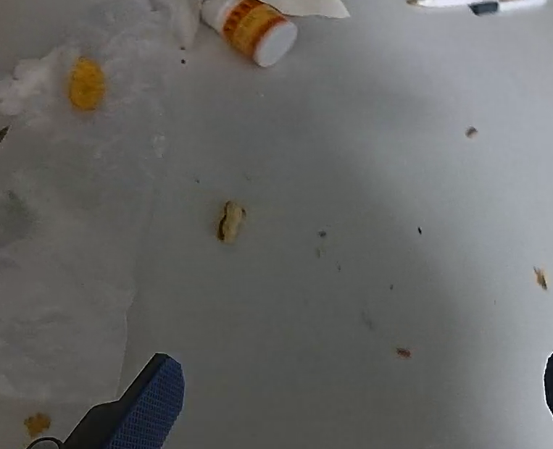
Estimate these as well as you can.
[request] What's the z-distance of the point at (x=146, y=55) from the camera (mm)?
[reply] 326
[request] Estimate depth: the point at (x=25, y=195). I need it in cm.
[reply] 25.6
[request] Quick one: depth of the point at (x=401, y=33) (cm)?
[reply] 36.1
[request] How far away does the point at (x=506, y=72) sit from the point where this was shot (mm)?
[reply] 364
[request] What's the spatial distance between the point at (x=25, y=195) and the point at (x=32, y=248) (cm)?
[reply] 3.4
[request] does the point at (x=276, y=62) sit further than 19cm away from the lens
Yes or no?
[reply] Yes
